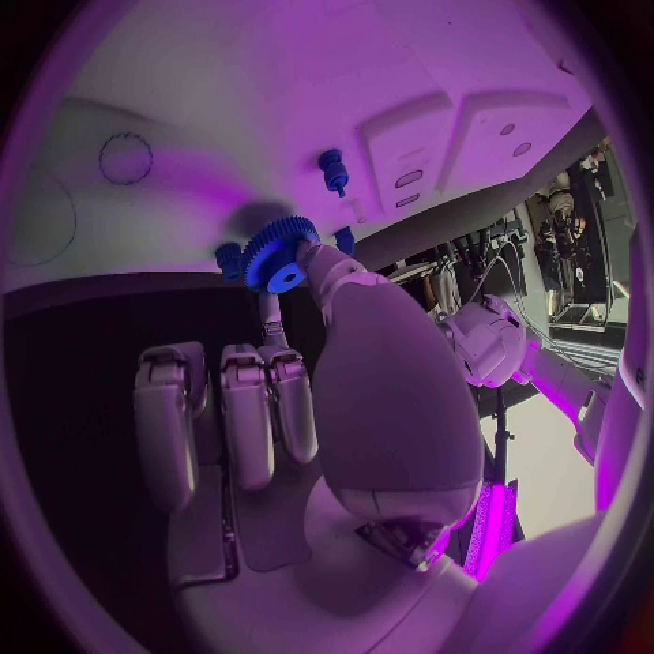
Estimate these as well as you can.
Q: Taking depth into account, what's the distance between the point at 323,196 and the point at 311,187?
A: ~18 mm.
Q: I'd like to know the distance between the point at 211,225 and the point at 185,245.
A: ~26 mm.
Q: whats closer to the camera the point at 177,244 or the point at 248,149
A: The point at 248,149.
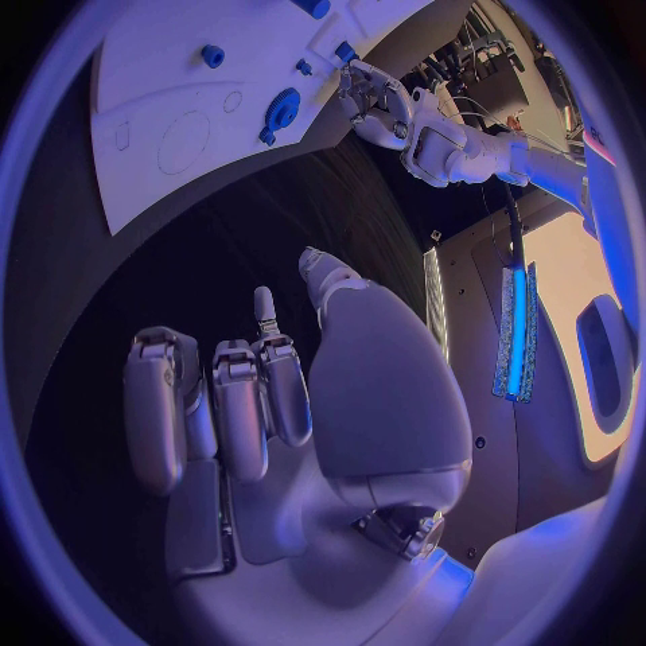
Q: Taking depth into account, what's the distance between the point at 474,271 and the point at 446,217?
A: ~1029 mm.
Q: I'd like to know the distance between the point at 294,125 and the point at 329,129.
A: ~255 mm.
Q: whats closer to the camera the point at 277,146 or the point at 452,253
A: The point at 277,146.
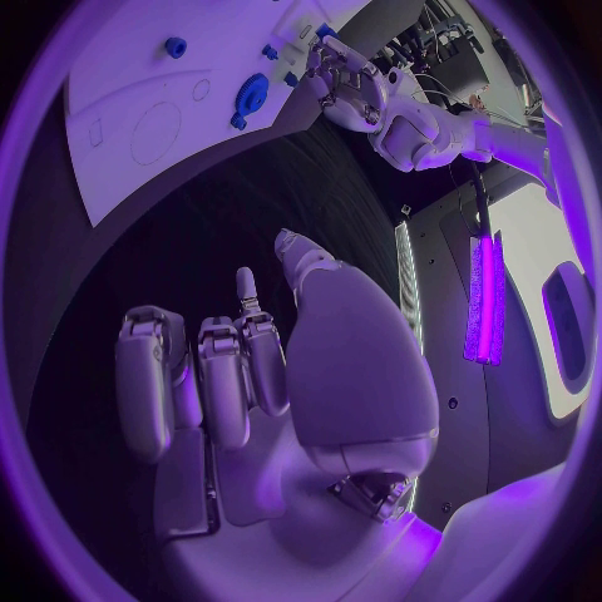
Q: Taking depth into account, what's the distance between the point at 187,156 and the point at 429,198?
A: ~3399 mm.
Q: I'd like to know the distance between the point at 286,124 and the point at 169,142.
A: ~422 mm.
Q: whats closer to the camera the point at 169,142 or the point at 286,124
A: The point at 169,142.
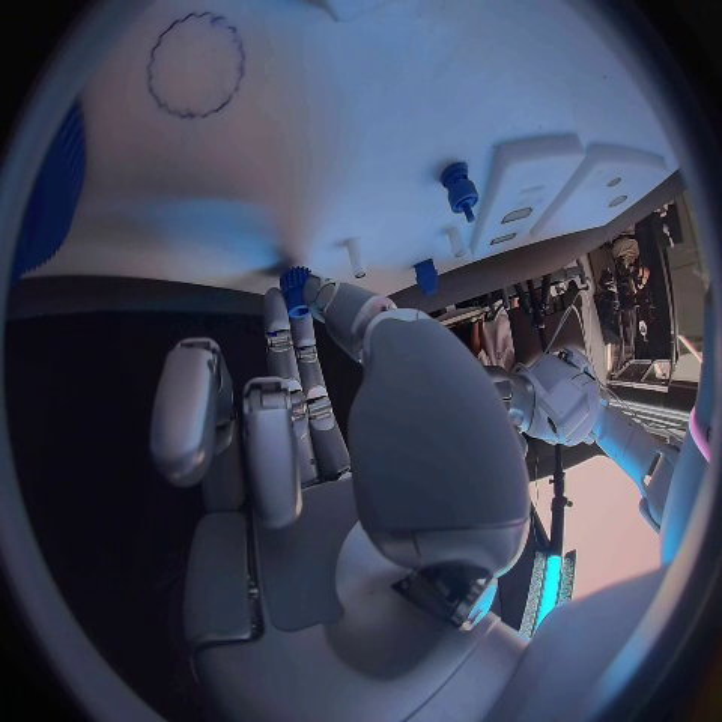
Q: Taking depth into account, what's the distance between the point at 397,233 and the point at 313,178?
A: ~72 mm.
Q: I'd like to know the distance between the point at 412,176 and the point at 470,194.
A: ~27 mm.
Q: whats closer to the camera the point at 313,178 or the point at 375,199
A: The point at 313,178.
